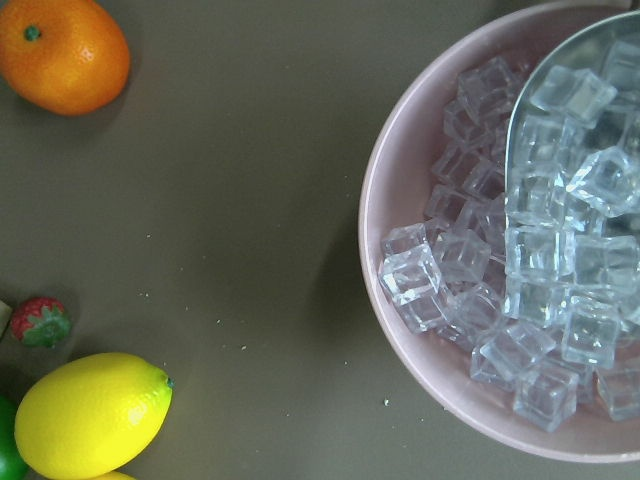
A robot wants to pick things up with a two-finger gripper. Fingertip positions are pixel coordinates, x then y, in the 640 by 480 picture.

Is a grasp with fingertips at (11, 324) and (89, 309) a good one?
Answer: Yes

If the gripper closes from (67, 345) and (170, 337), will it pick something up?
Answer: No

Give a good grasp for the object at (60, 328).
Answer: [[42, 279], [60, 359]]

